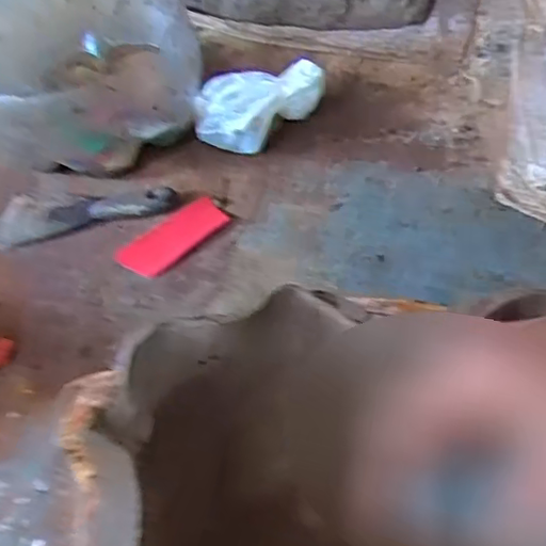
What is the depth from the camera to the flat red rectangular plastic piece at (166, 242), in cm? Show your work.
Opposite edges: (127, 268), (220, 207)
True size across the view ≈ 11.1 cm
Apparent size = √((220 − 127)² + (268 − 207)²) = 111 px
Focal length ≈ 650 px
Distance from the camera = focal length × true size / apparent size = 650 × 11.1 / 111 = 65.0 cm
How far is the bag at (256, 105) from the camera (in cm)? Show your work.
Opposite edges: (196, 121), (321, 97)
True size across the view ≈ 14.0 cm
Apparent size = √((321 − 196)² + (121 − 97)²) = 127 px
Distance from the camera = focal length × true size / apparent size = 650 × 14.0 / 127 = 71.7 cm
